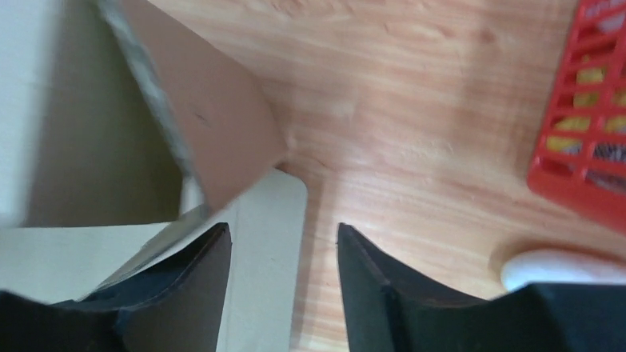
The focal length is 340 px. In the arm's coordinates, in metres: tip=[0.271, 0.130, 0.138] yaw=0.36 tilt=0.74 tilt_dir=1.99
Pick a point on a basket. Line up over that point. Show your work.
Basket: at (577, 168)
Going straight down, the gripper lands at: (286, 190)
Offset right in the image ≈ 0.175 m
Offset up in the image ≈ 0.022 m
Image right, in the arm's axes = (cos(yaw), sin(yaw)) = (cos(0.36), sin(0.36)) = (0.936, 0.352)
Image up, in the arm's axes = (-sin(yaw), cos(yaw)) = (-0.352, 0.936)
Move = offset right × image right + offset up × image up = 0.175 × (0.936, 0.352) + 0.022 × (-0.352, 0.936) = (0.156, 0.082) m
New position = tip + move = (0.271, 0.130) + (0.156, 0.082) = (0.427, 0.212) m
Distance to move = √(0.156² + 0.082²) = 0.176 m
Already lined up (within 0.02 m)? 0.176 ≥ 0.02, so no
